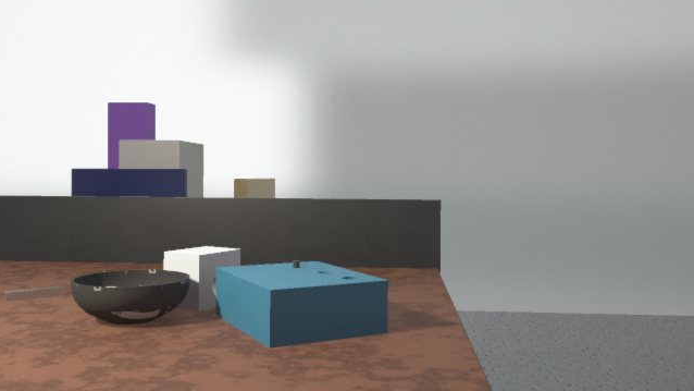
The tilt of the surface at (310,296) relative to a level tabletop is 90°.
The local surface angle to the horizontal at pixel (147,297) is 77°.
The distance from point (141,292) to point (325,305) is 0.238 m.
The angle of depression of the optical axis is 2°.
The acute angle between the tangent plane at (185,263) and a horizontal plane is 90°.
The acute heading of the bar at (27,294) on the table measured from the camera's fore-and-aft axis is 50°.
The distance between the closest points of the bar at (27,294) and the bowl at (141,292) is 0.167 m.
